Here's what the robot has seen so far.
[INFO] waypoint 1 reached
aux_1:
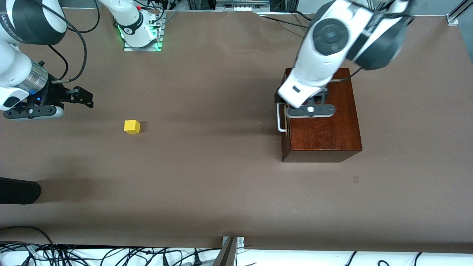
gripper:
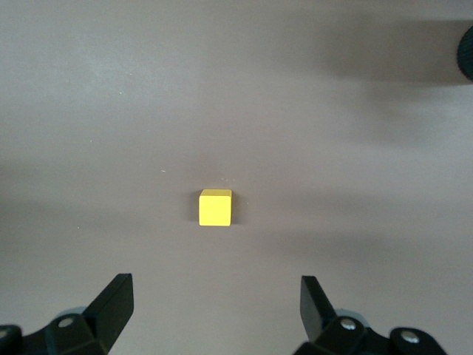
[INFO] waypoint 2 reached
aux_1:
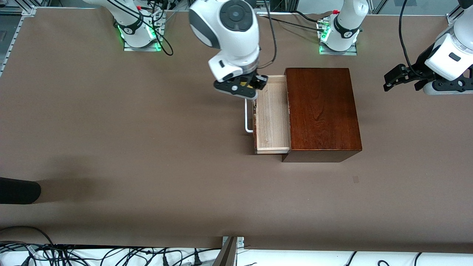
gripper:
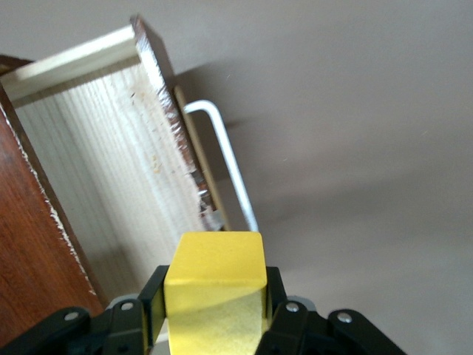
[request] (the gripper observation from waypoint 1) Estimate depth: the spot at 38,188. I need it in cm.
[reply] 49.6 centimetres.
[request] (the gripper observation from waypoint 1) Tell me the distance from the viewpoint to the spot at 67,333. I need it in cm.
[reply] 10.1 centimetres, roughly.
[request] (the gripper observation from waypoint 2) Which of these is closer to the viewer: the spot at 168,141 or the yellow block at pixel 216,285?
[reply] Going with the yellow block at pixel 216,285.
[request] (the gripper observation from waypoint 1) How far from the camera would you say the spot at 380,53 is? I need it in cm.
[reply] Its depth is about 45.1 centimetres.
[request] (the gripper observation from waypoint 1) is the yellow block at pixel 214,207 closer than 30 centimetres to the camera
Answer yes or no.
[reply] No
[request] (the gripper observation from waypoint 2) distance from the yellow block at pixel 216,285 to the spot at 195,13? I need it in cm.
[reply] Around 39.8 centimetres.
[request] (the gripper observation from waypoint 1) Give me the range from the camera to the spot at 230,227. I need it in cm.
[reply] The depth is 50.8 centimetres.
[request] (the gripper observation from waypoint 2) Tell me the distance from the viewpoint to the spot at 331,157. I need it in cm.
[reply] The spot at 331,157 sits about 44.4 centimetres away.
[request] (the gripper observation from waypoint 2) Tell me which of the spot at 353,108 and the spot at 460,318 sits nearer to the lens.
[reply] It looks like the spot at 353,108 is nearer.
